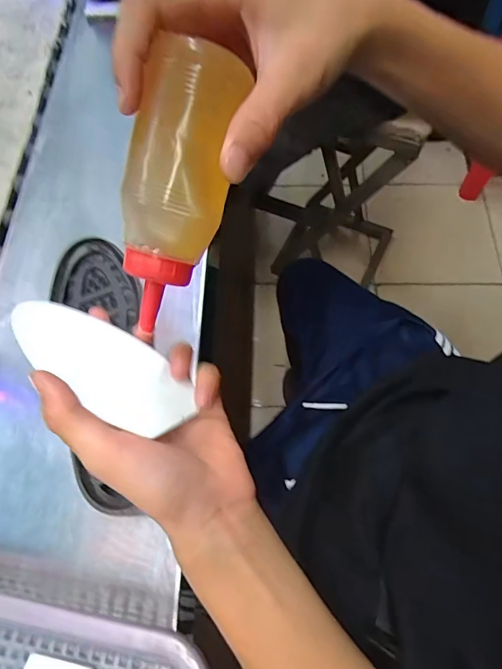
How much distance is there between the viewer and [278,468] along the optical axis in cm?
45.2

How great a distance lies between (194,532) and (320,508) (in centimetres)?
15.7

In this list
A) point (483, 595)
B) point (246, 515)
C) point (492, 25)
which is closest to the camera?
point (483, 595)

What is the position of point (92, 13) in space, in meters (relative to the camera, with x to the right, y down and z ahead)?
(-0.230, -0.464, 0.626)

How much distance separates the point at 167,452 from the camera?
0.228 metres

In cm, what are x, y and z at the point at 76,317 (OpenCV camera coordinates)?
(-11.4, -1.1, 27.8)

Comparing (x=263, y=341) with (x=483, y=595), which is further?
(x=263, y=341)

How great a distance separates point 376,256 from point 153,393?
1.240 metres

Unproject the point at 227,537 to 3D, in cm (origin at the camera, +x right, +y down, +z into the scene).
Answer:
(-1.3, 10.9, 22.3)

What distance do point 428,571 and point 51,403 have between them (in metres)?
0.213

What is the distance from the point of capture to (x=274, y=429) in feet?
1.707

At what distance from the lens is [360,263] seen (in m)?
1.402

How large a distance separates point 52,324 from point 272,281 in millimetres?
1080

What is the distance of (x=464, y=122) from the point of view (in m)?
0.291

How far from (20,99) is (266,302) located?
0.860 metres

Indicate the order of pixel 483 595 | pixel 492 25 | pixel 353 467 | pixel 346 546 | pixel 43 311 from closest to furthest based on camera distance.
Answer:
pixel 483 595 → pixel 43 311 → pixel 346 546 → pixel 353 467 → pixel 492 25

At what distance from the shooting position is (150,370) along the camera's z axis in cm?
27.3

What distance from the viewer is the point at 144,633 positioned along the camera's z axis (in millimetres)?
254

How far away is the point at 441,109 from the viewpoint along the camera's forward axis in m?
0.285

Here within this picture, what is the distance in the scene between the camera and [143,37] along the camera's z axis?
0.182m

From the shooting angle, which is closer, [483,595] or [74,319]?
[483,595]

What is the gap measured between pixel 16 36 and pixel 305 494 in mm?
779
